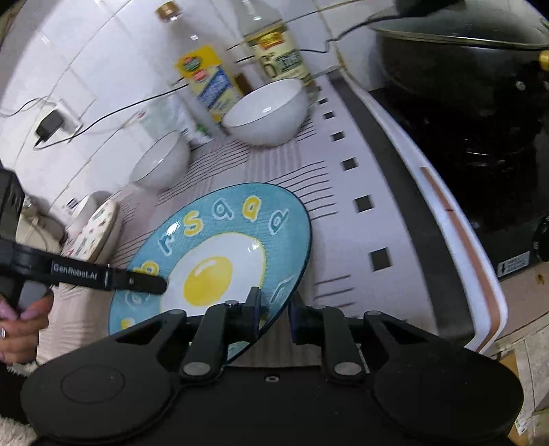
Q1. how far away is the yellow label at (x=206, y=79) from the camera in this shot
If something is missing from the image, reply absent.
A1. About 12.2 in

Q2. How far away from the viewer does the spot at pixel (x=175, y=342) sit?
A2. About 2.9 in

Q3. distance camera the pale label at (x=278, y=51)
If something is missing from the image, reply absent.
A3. About 10.6 in

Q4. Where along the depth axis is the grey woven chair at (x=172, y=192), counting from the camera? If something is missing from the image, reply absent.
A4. absent

